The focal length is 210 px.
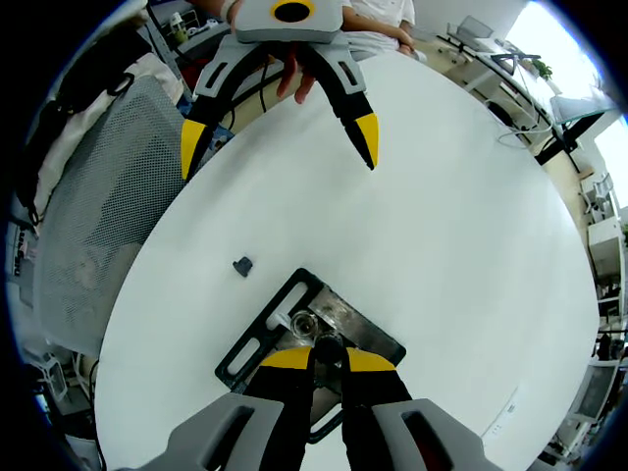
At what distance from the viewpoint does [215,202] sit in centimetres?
21.6

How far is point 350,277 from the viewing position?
0.663 ft

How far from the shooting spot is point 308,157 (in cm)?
22.9

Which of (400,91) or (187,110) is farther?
(400,91)

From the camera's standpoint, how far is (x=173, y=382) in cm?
17.0

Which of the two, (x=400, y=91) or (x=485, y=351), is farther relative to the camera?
(x=400, y=91)

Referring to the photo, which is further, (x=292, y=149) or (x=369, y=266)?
(x=292, y=149)

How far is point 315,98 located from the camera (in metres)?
0.25

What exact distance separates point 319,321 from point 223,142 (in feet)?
1.06

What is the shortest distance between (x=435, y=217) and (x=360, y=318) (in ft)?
0.49

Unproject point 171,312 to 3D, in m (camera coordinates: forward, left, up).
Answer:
(0.189, 0.179, -0.076)

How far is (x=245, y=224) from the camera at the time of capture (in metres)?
0.21

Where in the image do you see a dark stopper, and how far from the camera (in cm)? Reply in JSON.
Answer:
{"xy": [330, 348], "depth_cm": 12.0}

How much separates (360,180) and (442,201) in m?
0.11

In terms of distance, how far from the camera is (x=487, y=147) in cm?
24.9

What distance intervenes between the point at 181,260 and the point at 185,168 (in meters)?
0.12

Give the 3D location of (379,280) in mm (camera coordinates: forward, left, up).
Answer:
(202, -56, -32)

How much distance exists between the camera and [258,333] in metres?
0.18
